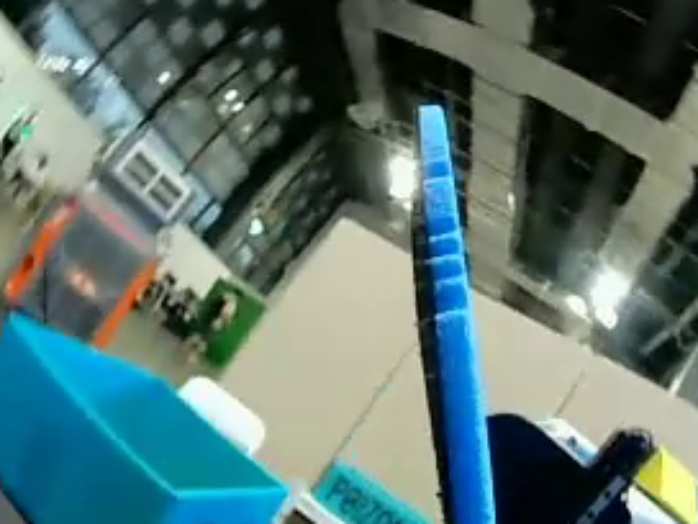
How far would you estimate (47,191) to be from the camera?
5604 millimetres

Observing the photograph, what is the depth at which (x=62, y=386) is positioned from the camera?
1.563ft

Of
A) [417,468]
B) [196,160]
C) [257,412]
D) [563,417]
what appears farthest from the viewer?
[196,160]

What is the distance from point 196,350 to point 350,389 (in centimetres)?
436.3

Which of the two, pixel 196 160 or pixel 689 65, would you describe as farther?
pixel 196 160

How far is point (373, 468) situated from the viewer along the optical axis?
241.9 centimetres

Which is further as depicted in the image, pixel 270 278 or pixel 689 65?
pixel 270 278

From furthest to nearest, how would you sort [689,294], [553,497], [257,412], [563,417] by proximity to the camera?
[689,294] > [257,412] > [563,417] > [553,497]

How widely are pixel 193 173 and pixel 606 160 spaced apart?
548.9 cm

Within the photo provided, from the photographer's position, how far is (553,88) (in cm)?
503.8

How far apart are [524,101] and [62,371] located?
18.602 ft

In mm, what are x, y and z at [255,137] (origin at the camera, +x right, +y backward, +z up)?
(-1485, -8152, 1928)

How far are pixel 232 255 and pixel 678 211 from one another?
5.964 metres

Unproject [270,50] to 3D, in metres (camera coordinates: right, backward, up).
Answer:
(-1.305, -7.716, 3.190)

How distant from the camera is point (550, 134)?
5.856 m

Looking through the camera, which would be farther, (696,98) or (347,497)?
(696,98)

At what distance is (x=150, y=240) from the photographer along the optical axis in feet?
10.127

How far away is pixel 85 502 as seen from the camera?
0.432 metres

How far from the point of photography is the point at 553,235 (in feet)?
22.178

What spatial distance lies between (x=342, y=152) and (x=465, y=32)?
123.17 inches

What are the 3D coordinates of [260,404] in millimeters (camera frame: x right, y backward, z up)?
(-482, -2771, -720)

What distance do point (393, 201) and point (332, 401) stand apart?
17.144 feet

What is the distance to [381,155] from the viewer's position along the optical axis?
25.833 feet
